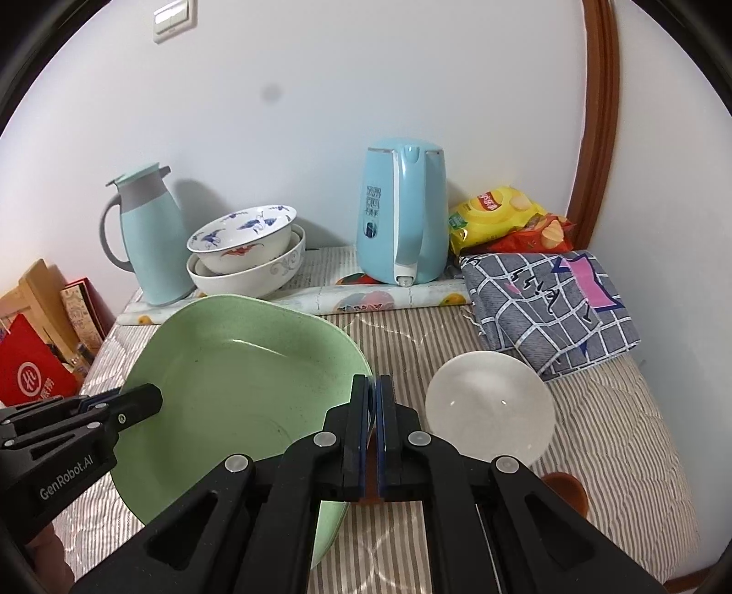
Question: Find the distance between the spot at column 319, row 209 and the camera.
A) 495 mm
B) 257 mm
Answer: A)

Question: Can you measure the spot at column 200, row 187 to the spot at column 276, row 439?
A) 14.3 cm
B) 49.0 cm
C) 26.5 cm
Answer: B)

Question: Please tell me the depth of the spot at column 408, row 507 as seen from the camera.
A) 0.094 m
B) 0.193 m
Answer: B)

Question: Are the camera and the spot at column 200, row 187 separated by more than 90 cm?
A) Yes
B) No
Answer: B)

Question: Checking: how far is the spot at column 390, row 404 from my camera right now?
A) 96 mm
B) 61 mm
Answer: A)

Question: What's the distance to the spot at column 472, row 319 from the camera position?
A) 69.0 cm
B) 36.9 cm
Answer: B)

